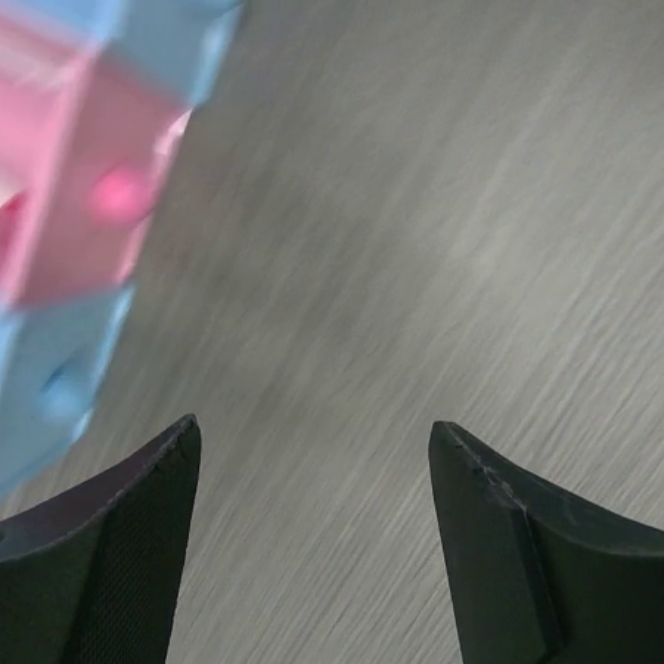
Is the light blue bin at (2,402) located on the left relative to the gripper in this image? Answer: yes
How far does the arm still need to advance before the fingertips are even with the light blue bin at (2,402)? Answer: around 2.0 cm
